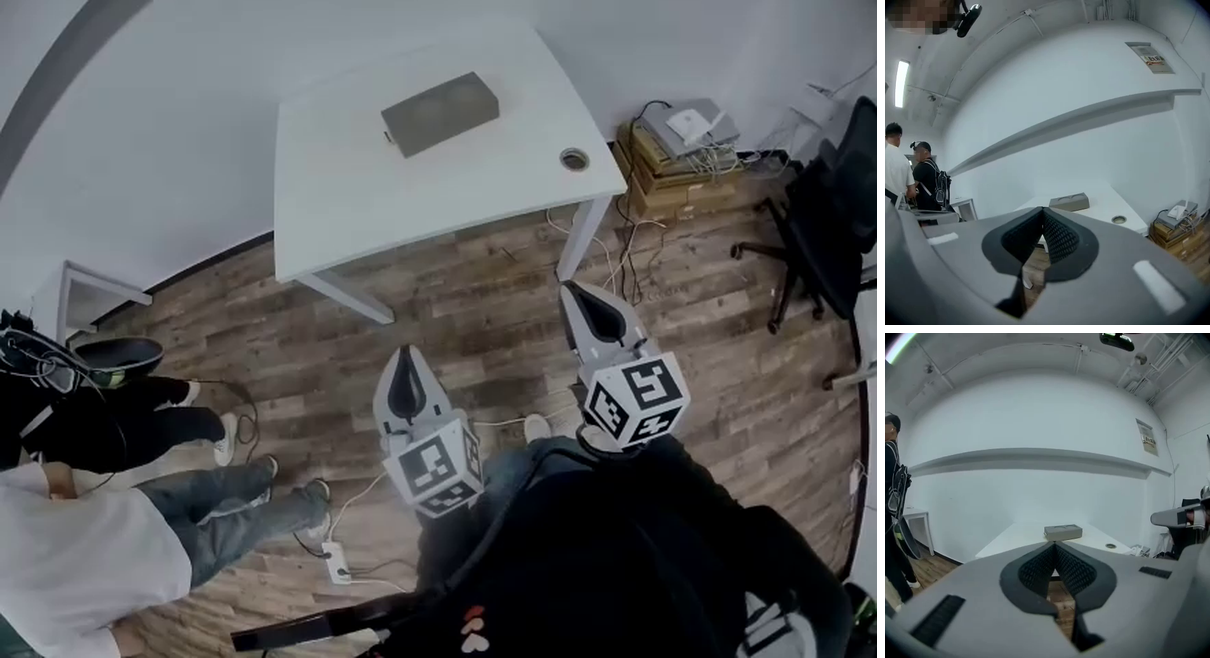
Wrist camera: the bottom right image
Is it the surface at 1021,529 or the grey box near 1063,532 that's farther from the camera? From the camera's viewpoint, the farther of the surface at 1021,529 and the grey box near 1063,532 is the surface at 1021,529.
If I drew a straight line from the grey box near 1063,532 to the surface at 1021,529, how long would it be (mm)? The grey box near 1063,532 and the surface at 1021,529 are 372 mm apart.
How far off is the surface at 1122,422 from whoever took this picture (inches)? The depth of the surface at 1122,422 is 32.7 in.
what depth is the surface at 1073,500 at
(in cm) The camera sees the surface at 1073,500 at a depth of 98.2 cm.
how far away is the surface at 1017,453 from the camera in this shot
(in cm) Along the camera's viewing axis, the surface at 1017,453 is 93.2 cm out.
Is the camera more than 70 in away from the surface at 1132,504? No
